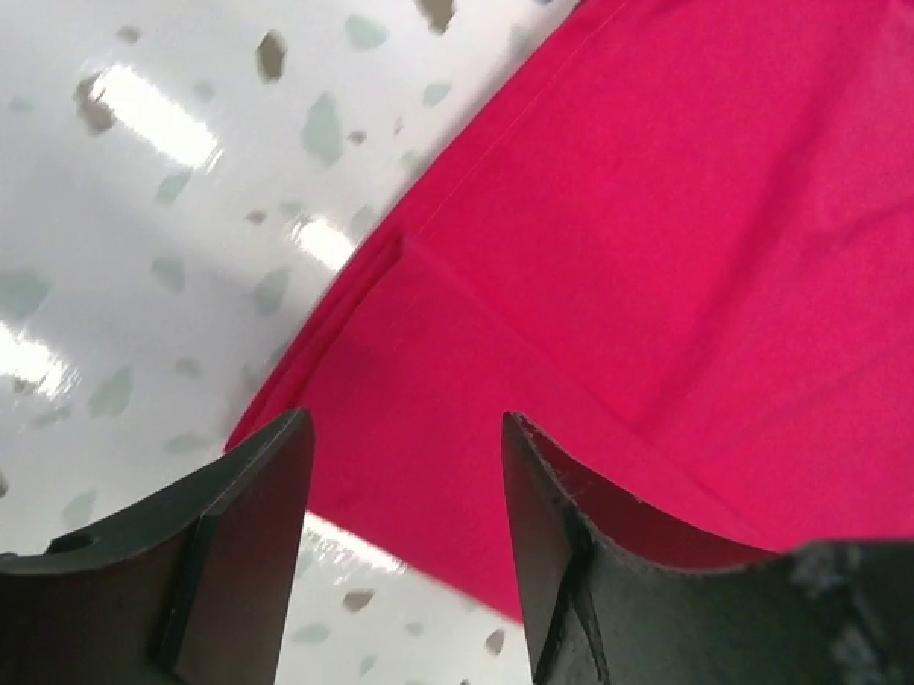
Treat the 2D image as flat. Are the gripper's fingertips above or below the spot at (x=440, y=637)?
Above.
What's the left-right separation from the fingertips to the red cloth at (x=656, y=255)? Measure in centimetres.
9.8 to the right
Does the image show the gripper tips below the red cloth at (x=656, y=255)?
Yes.
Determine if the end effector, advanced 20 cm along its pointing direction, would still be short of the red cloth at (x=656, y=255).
No.
